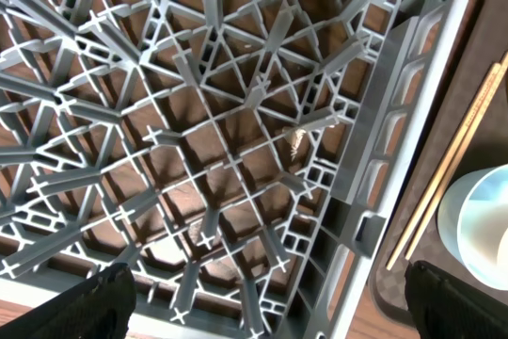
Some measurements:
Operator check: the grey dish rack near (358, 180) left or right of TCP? Easy: right.
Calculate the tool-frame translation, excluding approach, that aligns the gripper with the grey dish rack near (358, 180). The gripper should go 0.075 m right and 0.046 m down.
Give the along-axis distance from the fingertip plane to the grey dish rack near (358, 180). Approximately 0.152 m.
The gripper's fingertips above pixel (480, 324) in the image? Yes.
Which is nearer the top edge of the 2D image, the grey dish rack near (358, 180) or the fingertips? The grey dish rack near (358, 180) is closer to the top edge than the fingertips.
